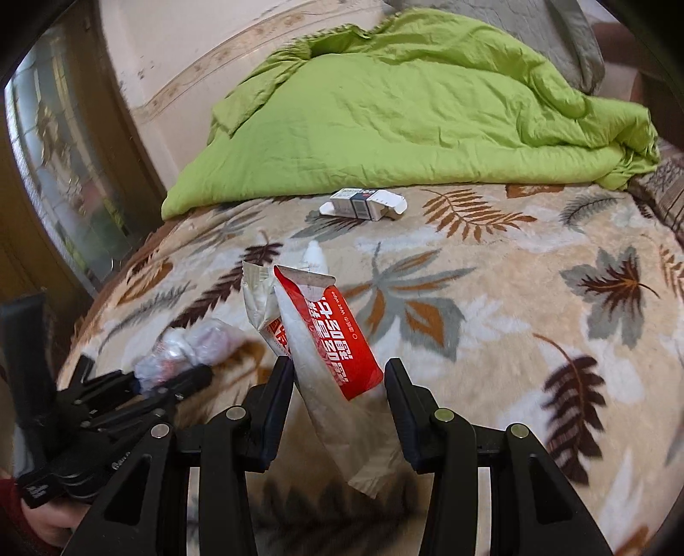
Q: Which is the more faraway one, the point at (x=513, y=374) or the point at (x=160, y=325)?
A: The point at (x=160, y=325)
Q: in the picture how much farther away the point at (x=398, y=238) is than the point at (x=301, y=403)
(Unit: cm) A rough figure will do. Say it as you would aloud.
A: Twelve centimetres
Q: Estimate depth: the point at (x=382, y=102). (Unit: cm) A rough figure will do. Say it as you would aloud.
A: Forty-two centimetres
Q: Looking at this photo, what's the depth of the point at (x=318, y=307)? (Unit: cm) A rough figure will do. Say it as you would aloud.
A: Twelve centimetres
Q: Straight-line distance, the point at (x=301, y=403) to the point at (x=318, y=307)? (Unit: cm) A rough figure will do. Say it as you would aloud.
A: Nine centimetres
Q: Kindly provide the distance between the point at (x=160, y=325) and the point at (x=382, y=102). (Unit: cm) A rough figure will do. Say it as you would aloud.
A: Fifty-five centimetres
